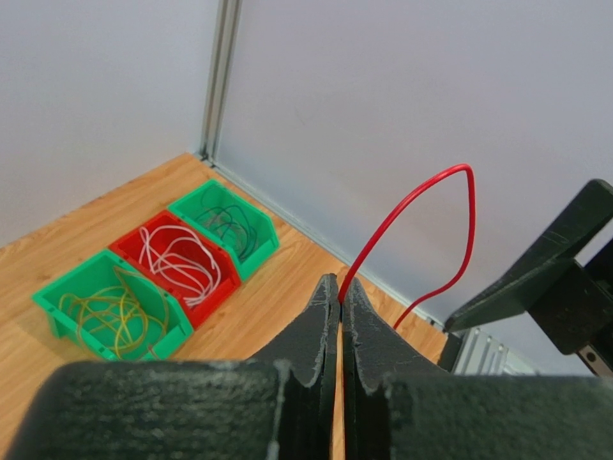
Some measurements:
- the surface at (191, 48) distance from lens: 78 cm
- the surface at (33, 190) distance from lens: 69 cm
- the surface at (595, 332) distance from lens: 23 cm
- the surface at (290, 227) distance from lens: 90 cm
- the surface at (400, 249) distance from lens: 85 cm
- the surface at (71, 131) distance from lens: 68 cm
